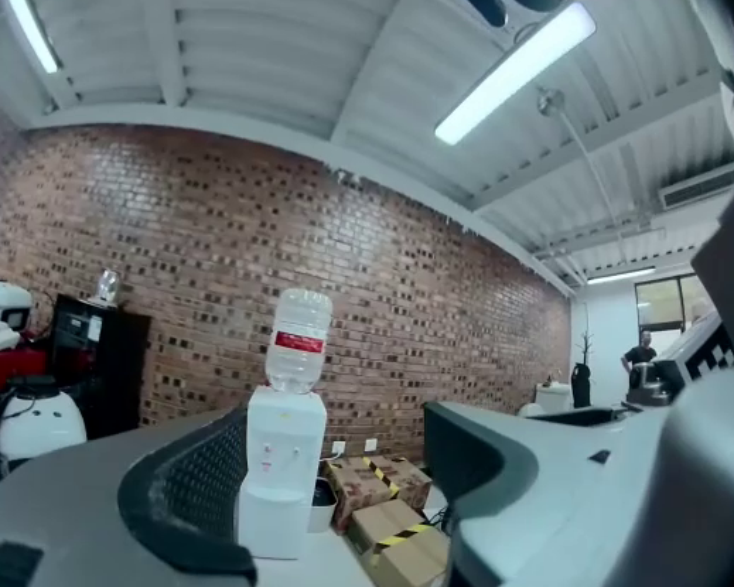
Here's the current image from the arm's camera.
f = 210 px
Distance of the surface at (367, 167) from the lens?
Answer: 1.72 metres or so.
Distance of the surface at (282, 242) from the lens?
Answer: 1.31 metres or so.
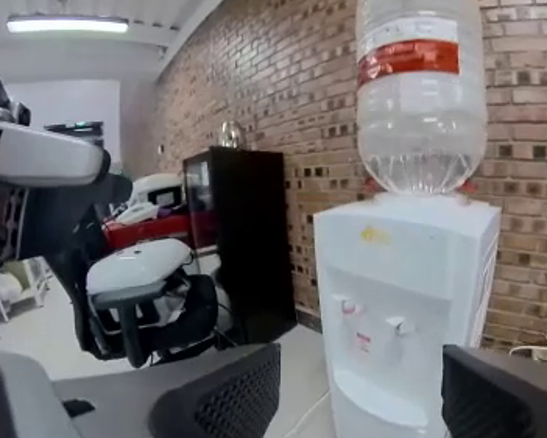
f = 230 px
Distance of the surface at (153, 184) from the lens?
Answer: 1.48 metres or so.
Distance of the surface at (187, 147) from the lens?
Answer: 2.37 metres or so.
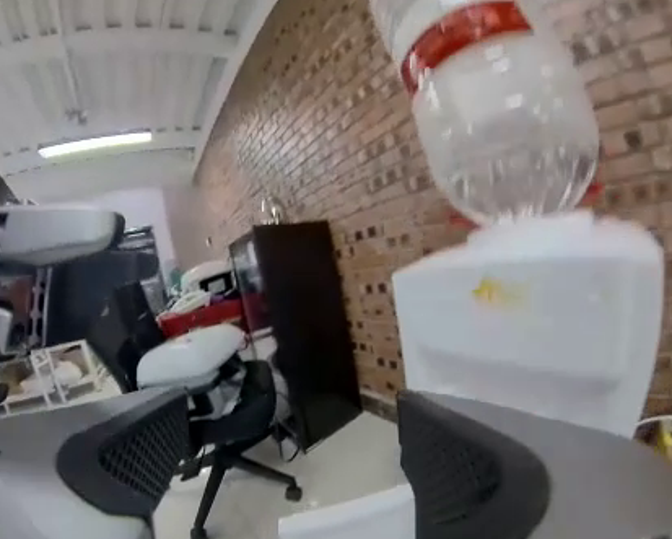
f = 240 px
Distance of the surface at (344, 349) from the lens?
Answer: 1.20 metres or so.
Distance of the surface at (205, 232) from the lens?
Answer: 3.07 metres or so.
